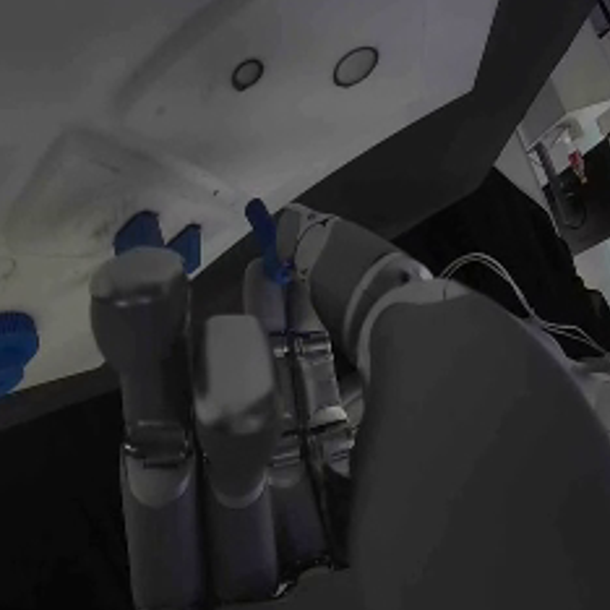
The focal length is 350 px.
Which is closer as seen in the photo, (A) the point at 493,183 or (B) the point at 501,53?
(B) the point at 501,53

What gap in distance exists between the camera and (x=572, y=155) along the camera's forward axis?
4.180ft

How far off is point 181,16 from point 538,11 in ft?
0.624

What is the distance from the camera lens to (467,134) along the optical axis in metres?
0.311

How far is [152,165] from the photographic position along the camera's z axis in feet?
0.467

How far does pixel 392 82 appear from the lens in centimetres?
17.0

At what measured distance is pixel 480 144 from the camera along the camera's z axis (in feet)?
1.175

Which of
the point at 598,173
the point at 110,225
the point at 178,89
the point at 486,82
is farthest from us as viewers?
the point at 598,173

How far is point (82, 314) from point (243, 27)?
0.181m

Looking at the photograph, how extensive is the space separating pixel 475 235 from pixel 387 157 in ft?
3.705

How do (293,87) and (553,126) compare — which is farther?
(553,126)

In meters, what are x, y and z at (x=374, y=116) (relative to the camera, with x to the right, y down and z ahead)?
(0.037, -0.090, 0.197)

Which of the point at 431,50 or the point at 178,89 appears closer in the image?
the point at 178,89

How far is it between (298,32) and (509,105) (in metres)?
0.264

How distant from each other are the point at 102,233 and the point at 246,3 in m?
0.106

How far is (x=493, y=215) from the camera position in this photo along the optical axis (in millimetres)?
1271

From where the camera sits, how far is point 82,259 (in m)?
0.165

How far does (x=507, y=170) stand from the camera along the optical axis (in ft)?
4.423

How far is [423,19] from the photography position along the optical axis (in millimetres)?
133

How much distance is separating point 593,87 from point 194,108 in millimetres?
1785

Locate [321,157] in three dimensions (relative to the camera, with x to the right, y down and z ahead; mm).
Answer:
(9, -75, 220)

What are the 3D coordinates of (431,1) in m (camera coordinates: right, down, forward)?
(0.046, -0.104, 0.123)

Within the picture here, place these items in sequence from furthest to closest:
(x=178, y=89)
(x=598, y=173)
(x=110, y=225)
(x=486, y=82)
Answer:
(x=598, y=173)
(x=486, y=82)
(x=110, y=225)
(x=178, y=89)
